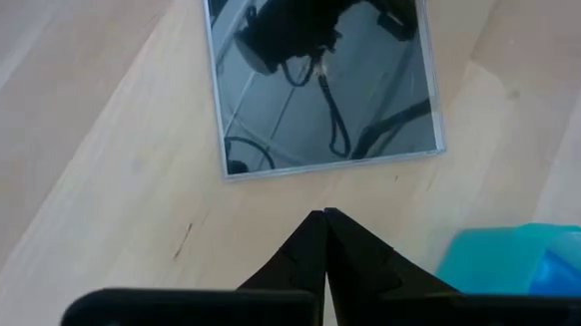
Could you estimate how far the surface at (280,139) is from the camera (millimetres)?
204
Could you estimate how far the surface at (7,197) is from the camera (millimetres)?
167
Could you estimate how far the surface at (427,165) is from the camera (millimetres)?
227
Could you estimate how far the surface at (348,241) is from the camera (millimetres)?
79
Could you estimate how far the surface at (167,228) is from the camera (millimetres)?
184
Could you estimate how far the surface at (83,197) is from the camera (millimetres)?
175
